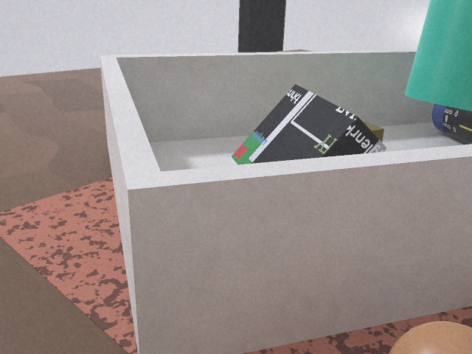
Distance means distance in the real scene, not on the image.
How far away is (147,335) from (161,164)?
200mm

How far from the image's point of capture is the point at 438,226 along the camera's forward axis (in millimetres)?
184

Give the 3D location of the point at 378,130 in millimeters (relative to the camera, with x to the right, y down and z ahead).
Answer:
(103, -34, 333)

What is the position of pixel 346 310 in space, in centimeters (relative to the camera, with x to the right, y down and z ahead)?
(4.5, 5.5, 18.8)

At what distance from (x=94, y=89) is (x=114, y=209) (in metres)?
0.340

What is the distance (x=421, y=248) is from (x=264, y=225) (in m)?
0.072

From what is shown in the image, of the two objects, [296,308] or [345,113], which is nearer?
[296,308]

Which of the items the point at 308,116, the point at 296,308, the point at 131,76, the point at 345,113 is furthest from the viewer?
the point at 131,76

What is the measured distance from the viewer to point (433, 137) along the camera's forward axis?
429 mm

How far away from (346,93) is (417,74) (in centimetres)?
10.6

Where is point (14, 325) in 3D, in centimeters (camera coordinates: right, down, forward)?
(-9.2, 6.2, 19.2)

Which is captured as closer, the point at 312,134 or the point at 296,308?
the point at 296,308

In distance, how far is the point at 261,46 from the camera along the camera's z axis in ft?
10.632

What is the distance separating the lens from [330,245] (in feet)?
0.563

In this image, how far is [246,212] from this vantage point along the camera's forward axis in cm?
15.5

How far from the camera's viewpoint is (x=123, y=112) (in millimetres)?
217

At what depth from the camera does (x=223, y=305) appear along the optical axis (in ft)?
0.551

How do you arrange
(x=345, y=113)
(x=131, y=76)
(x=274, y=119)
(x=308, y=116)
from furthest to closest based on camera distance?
1. (x=131, y=76)
2. (x=274, y=119)
3. (x=308, y=116)
4. (x=345, y=113)

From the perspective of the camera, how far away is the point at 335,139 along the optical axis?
0.225 meters

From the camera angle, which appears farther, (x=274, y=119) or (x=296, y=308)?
(x=274, y=119)

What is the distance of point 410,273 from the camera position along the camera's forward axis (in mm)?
190

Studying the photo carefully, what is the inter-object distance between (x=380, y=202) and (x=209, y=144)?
9.45 inches

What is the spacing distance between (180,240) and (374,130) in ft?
0.725
